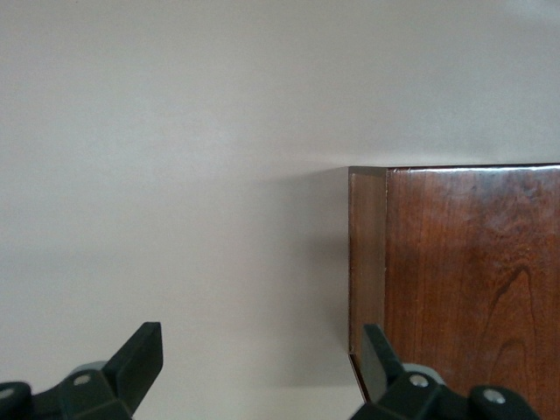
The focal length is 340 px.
how far away is point column 433, row 397 from point column 380, row 45
(Unit: cm) No need to be exact.

57

What's the distance from my viewpoint to point column 493, row 78? (Unit: cm) No need to be exact.

56

What's the camera's distance to point column 345, row 322? (Unit: cm) No need to be exact.

61

At what distance from the camera does point column 454, row 192 appear? (Unit: cm) No need to be exact.

37

